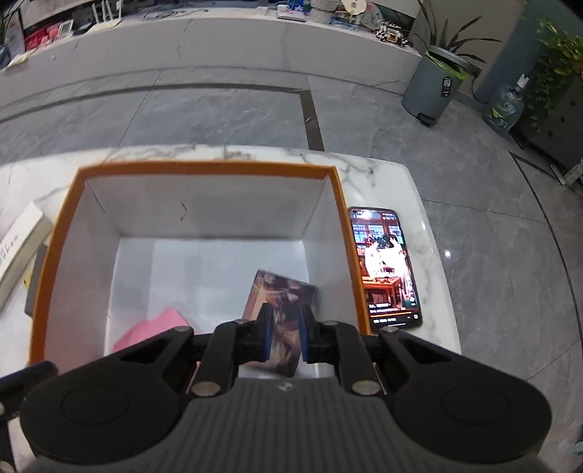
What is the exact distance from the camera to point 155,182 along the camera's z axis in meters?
0.20

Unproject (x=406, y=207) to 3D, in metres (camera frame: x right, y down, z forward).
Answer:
(0.169, -0.054, 0.360)

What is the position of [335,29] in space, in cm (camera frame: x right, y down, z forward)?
(23.7, -107.0, 102.8)

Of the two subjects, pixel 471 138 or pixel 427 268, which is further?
pixel 471 138

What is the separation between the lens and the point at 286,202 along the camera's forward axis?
0.793 ft

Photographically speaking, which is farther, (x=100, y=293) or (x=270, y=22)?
(x=270, y=22)

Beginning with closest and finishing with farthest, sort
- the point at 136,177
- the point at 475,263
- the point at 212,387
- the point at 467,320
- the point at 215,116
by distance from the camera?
1. the point at 212,387
2. the point at 136,177
3. the point at 467,320
4. the point at 475,263
5. the point at 215,116

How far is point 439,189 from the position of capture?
1010 mm

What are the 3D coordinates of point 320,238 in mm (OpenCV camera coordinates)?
(29, -6, 240)

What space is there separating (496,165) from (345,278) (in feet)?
5.68

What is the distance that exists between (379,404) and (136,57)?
162.8cm

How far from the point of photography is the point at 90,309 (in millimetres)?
191

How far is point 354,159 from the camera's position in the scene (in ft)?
1.27

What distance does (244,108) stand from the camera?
1025 millimetres

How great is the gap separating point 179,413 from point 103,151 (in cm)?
41.1

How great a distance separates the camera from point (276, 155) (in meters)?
0.36

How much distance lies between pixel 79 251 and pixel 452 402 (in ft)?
0.81

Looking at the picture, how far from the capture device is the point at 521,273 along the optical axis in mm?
895

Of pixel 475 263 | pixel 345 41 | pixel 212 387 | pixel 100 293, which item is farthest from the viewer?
pixel 345 41

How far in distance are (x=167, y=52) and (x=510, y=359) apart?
2.05 m

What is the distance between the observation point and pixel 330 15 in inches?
40.28

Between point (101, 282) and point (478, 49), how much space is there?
2200 millimetres

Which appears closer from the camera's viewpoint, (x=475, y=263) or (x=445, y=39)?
(x=475, y=263)
